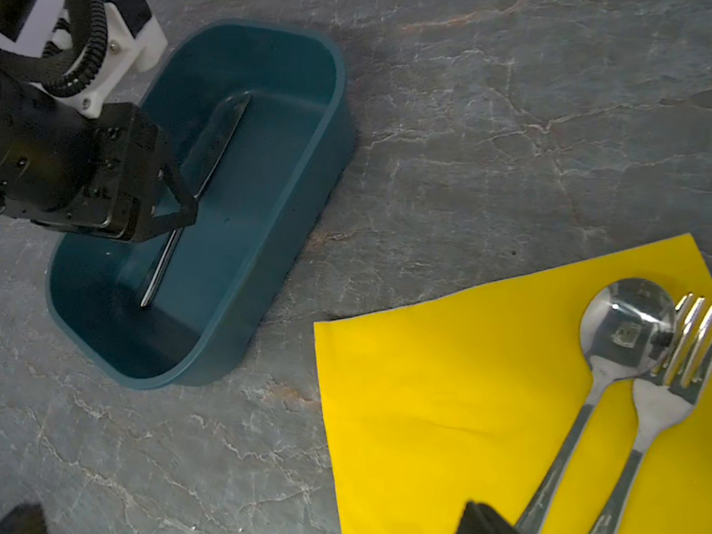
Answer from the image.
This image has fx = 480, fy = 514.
Query: The spot at pixel (537, 220) is less than 67 cm from camera, true?
Result: yep
Query: closest to cam between the spot at pixel (0, 173) and the spot at pixel (673, 108)?
Result: The spot at pixel (0, 173) is the nearer one.
Query: I need to know which is nearer the camera, the spot at pixel (269, 6) or the spot at pixel (628, 271).
Result: The spot at pixel (628, 271) is closer.
Query: Estimate the depth separation of the spot at pixel (687, 432) relative to the spot at pixel (2, 99). Report lengths in cm. Roughly is fine.
Result: 7 cm more distance.
